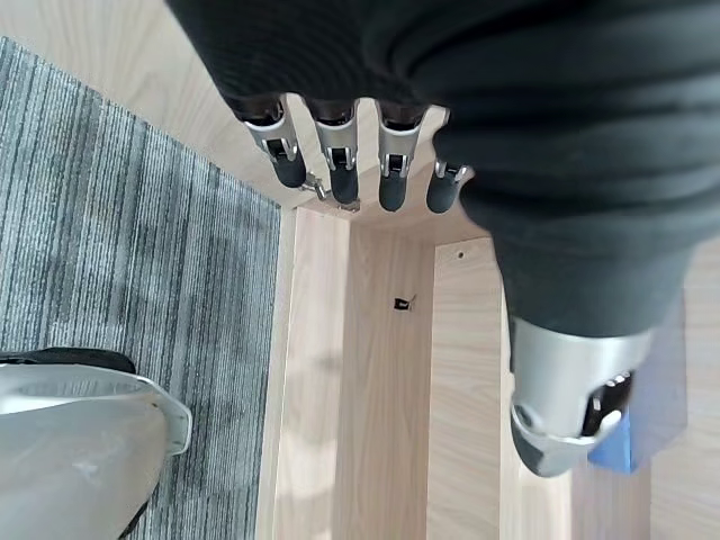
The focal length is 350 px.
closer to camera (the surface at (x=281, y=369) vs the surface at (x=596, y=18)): The surface at (x=596, y=18)
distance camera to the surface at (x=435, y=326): 733 mm
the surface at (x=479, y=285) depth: 661 mm
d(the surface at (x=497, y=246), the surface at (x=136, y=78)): 495 mm
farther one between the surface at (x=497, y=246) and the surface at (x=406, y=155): The surface at (x=406, y=155)
